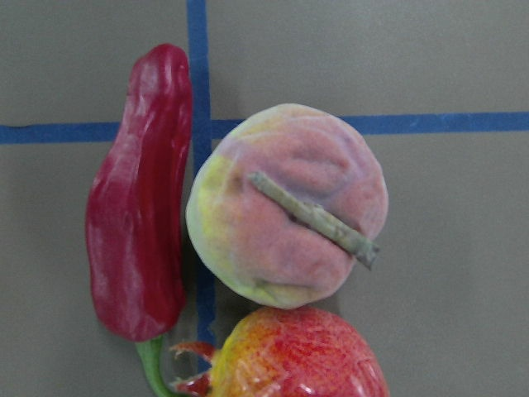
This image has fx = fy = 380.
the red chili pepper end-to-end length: 12.8 cm
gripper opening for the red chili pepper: 3.9 cm
